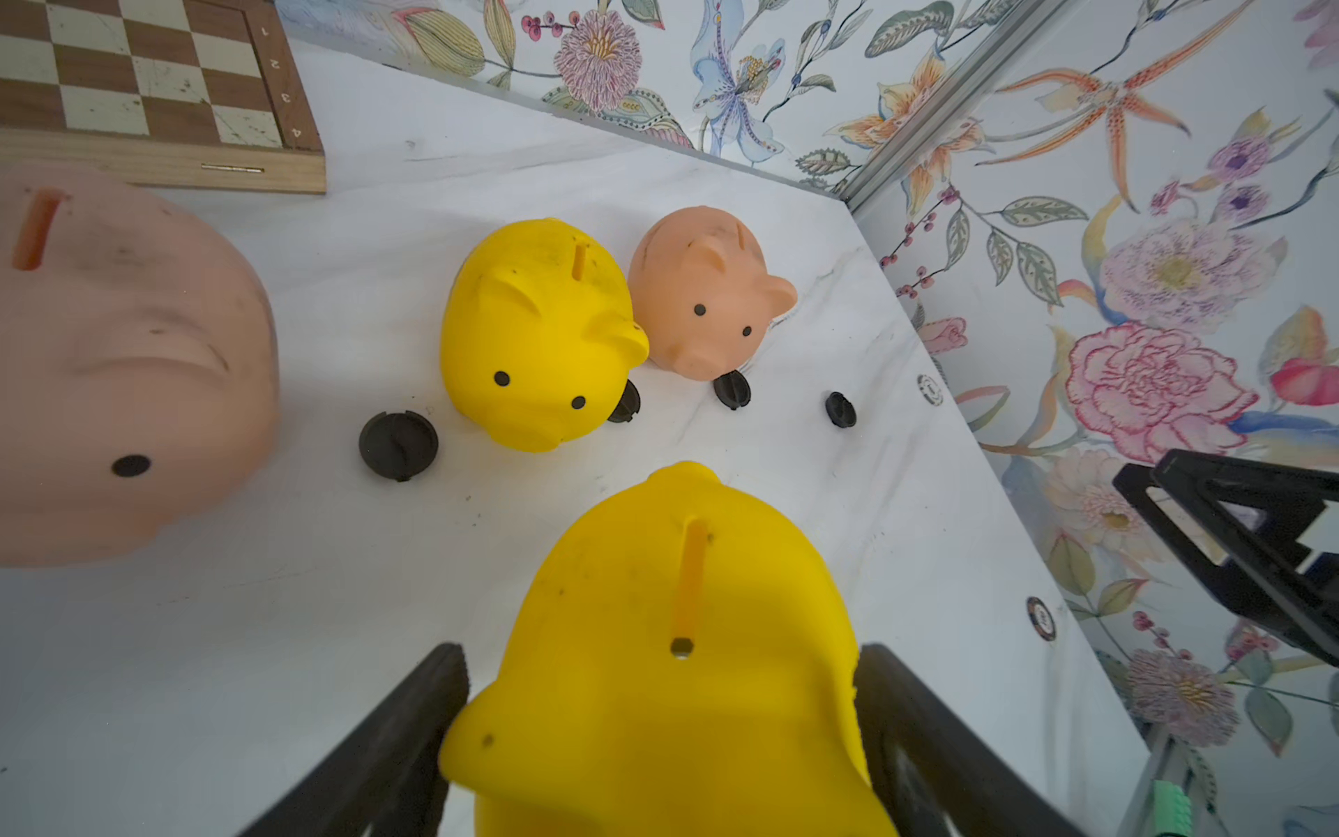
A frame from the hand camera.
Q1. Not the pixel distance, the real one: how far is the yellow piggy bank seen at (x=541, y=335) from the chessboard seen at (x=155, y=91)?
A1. Roughly 23.1 cm.

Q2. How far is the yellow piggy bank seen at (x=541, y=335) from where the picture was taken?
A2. Maybe 20.7 cm.

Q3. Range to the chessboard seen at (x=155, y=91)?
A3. I'd say 23.1 cm.

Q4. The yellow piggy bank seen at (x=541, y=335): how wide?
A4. 9.1 cm or so.

